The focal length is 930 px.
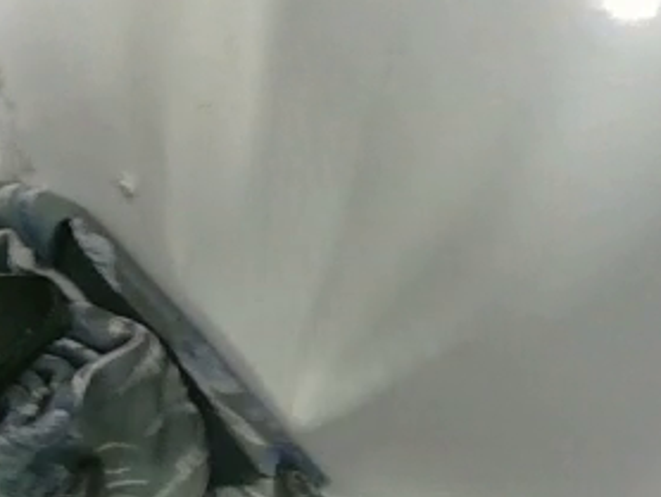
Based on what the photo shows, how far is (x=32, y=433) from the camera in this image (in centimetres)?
13.3

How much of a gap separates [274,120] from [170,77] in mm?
18

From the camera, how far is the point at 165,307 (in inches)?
5.84

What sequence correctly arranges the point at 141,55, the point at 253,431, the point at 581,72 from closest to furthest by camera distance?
1. the point at 581,72
2. the point at 141,55
3. the point at 253,431

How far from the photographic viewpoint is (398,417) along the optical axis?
0.125 m

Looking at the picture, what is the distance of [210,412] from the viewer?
15.1 cm

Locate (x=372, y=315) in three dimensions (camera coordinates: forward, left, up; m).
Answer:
(0.118, -0.005, -0.009)

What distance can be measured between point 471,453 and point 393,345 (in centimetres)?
1.7

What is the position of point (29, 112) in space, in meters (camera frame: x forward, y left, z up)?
(0.148, 0.049, 0.022)

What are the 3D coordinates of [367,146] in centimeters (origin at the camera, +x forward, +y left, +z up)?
(10.5, -0.4, 1.1)

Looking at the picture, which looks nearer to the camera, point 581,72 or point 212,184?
point 581,72

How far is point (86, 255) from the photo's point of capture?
0.486ft

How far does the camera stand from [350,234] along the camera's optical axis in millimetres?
114

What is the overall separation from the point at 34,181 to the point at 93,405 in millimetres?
44

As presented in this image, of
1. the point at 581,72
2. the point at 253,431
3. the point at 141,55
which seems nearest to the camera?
the point at 581,72

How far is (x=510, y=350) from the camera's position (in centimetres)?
10.6

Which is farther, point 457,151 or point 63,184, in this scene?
point 63,184

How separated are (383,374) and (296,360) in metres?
0.017

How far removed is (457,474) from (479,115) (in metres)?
0.051

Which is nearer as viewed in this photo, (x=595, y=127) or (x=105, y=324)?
(x=595, y=127)

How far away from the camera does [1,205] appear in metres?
0.155

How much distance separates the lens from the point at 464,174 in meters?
0.098

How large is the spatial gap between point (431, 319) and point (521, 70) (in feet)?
0.111
